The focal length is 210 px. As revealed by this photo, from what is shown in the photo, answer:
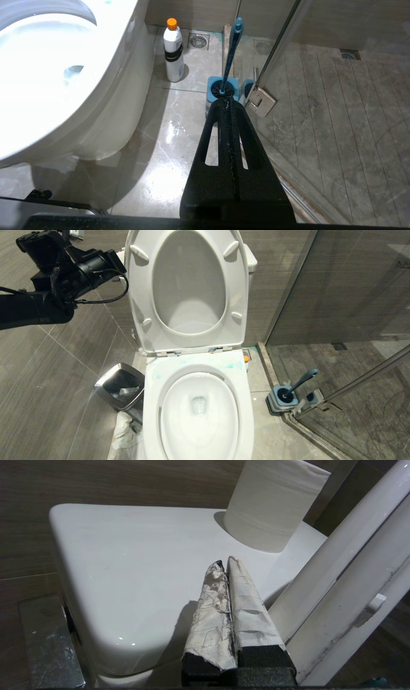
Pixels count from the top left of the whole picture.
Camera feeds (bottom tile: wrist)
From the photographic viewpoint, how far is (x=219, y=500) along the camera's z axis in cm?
57.3
